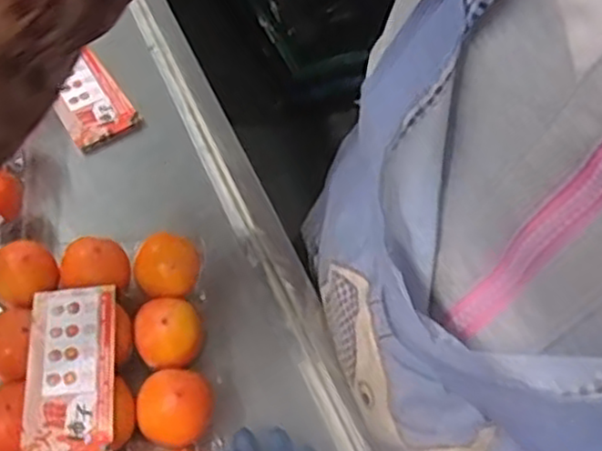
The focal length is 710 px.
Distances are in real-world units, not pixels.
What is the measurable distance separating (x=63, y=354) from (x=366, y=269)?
0.181 m

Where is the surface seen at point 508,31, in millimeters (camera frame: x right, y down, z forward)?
(64, -60, 224)

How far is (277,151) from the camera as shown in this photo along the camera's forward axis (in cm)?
159.7

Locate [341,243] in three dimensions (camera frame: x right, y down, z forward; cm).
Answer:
(2.3, 1.0, 41.8)

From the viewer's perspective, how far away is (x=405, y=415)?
1.199 ft

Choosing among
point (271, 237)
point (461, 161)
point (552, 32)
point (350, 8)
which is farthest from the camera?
point (350, 8)

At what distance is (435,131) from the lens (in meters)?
0.249

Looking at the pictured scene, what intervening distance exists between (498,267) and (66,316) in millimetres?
268

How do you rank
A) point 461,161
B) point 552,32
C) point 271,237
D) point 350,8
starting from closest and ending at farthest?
point 552,32 → point 461,161 → point 271,237 → point 350,8

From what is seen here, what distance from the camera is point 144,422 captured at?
0.412 m

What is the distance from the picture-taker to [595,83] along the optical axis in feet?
0.647

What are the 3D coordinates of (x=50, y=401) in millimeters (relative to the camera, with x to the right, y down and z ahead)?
(-141, 99, 395)

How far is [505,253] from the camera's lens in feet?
0.816

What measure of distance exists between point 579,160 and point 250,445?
27.0cm

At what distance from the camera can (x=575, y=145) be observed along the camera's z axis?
8.22 inches

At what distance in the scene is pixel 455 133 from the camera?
0.821 ft

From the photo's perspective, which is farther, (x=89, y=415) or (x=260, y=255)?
(x=260, y=255)

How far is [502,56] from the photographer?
22.7cm

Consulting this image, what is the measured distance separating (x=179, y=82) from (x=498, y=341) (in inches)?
15.17

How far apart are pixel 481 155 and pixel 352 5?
120.6cm

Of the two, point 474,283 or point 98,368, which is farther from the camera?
point 98,368

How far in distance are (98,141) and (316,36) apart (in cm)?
93.4

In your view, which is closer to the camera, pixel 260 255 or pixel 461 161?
pixel 461 161
